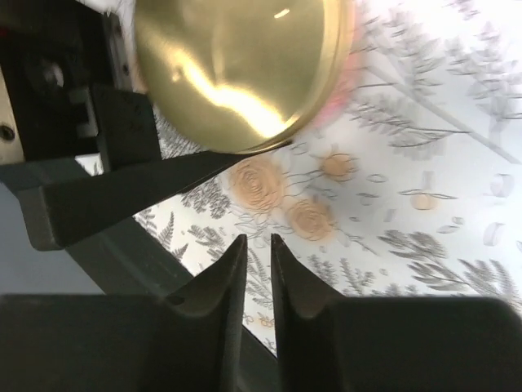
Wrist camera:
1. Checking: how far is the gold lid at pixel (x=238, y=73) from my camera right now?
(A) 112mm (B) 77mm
A
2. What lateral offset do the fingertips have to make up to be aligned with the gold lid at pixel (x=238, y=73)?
7mm left
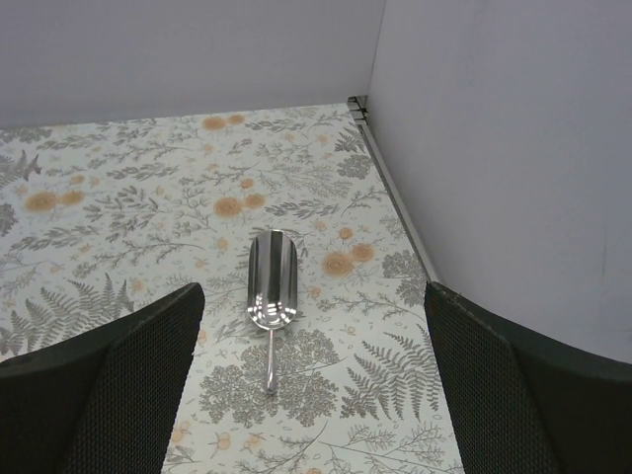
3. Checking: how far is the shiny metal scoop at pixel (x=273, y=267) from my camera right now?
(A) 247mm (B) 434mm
B
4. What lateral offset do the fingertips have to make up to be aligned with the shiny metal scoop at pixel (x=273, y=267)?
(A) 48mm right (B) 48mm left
B
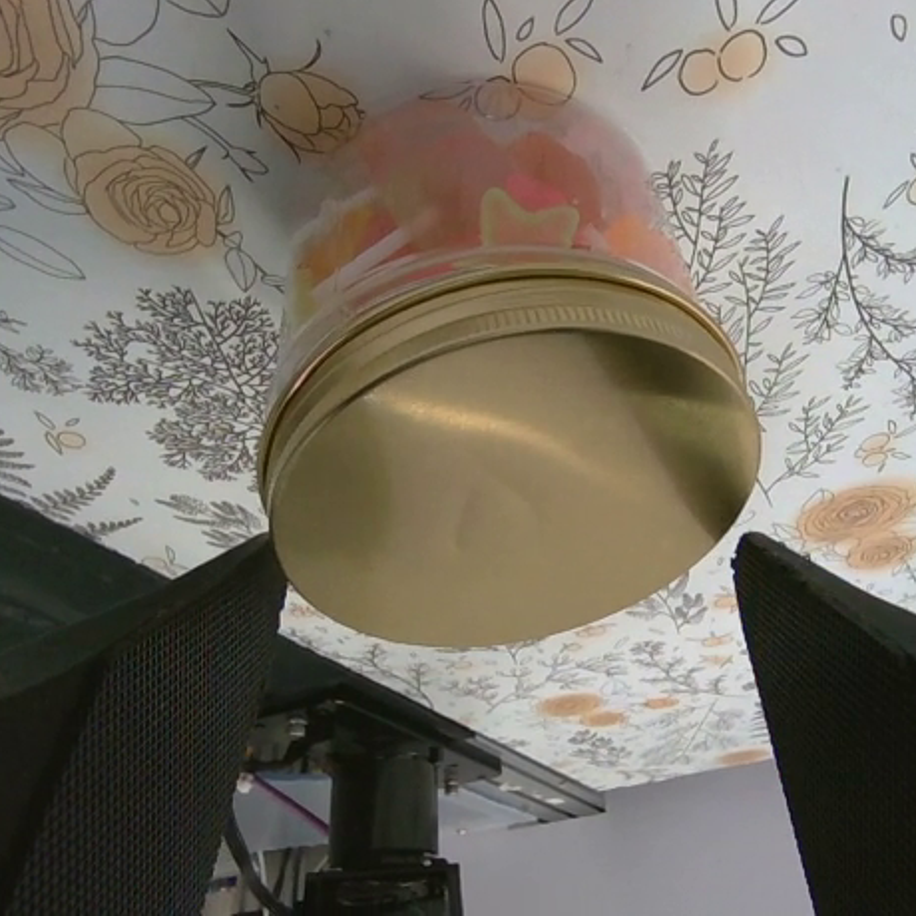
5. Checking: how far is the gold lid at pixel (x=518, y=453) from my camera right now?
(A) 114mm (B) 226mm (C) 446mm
A
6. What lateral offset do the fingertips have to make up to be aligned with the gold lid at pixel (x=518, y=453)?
2mm right
